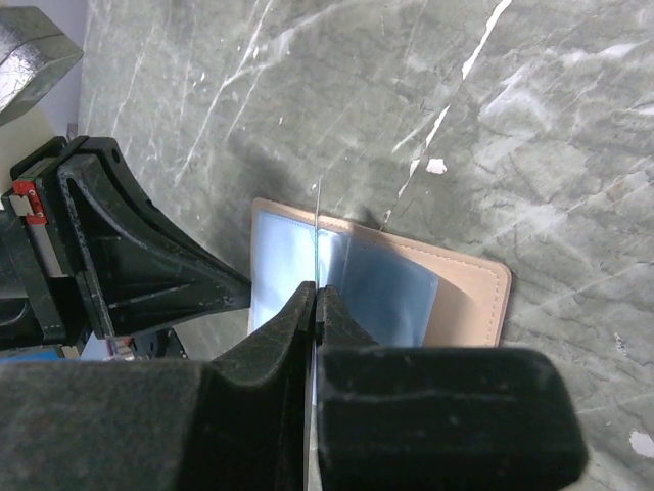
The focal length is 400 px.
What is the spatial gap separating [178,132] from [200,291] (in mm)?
158

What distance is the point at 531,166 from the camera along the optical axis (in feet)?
0.442

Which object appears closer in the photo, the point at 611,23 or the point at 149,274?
the point at 611,23

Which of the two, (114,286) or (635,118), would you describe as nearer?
(635,118)

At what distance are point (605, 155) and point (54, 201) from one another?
0.686ft

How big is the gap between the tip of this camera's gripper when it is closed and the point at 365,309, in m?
0.041

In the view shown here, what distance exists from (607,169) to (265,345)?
0.111 metres

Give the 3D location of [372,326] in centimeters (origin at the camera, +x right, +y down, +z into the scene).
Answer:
(1.7, 3.8, 18.2)

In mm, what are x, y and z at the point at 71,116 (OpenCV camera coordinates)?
(-367, -176, 553)

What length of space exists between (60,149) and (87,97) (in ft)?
1.217

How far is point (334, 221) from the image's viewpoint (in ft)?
0.660

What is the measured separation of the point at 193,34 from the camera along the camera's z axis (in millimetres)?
292

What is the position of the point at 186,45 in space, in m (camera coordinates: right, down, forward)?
(-0.112, -0.149, 0.301)

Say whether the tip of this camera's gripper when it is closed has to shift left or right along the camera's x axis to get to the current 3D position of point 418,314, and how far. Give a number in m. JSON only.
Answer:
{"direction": "right", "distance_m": 0.038}

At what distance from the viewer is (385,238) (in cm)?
18.0

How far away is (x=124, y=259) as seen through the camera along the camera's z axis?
206 mm

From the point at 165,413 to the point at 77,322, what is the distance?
0.700 ft

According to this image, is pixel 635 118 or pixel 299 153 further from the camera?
pixel 299 153

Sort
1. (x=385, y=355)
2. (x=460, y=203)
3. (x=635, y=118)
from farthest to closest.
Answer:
(x=460, y=203)
(x=635, y=118)
(x=385, y=355)

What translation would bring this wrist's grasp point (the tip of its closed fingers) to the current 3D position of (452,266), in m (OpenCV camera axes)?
(0.049, -0.007, 0.009)

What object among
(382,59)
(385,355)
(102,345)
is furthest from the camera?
(102,345)

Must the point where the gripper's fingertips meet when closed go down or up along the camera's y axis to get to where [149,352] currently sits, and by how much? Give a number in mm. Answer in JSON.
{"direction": "down", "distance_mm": 88}

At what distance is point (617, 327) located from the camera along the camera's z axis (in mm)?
121

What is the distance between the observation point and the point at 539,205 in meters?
0.134

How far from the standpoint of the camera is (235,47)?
10.04 inches

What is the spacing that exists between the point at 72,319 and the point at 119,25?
0.336m

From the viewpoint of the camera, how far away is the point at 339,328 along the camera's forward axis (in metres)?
0.097
